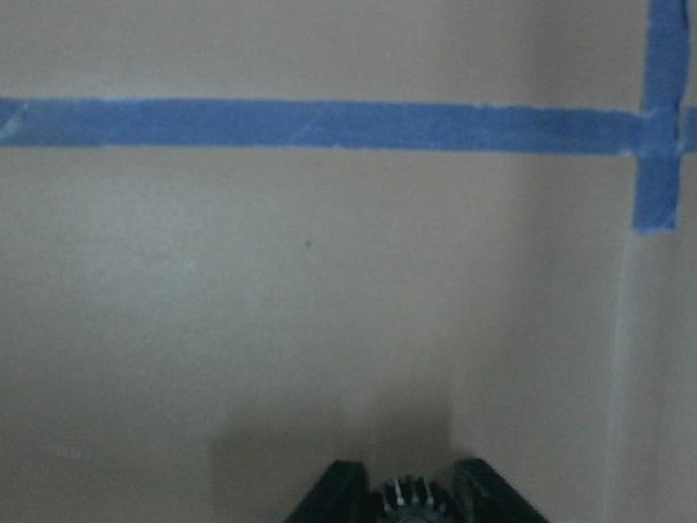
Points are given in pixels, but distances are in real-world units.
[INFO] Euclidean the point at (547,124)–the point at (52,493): 139 millimetres
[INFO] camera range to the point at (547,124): 140 millimetres
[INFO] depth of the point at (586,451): 150 millimetres
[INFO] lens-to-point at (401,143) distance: 139 millimetres
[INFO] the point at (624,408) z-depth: 149 millimetres
